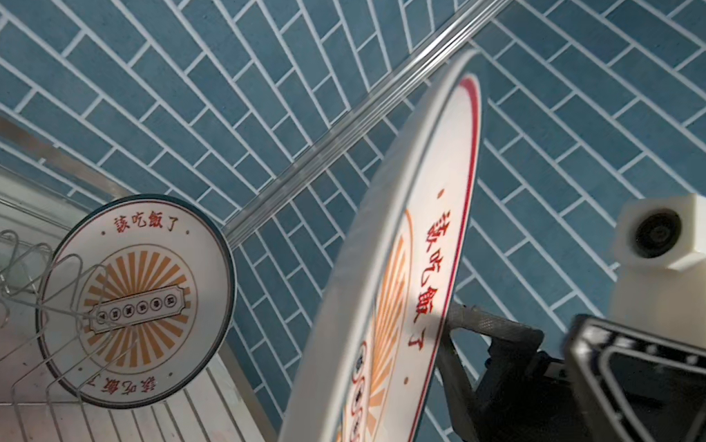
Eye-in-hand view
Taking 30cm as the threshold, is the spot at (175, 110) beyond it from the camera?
Yes
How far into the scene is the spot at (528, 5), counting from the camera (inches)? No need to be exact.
Depth: 34in.
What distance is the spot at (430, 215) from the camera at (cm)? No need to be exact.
The depth is 18cm.
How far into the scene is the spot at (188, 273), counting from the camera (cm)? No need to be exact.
Somewhere near 38cm.
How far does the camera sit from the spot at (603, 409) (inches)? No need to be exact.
The depth is 7in.
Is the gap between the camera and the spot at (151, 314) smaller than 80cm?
Yes
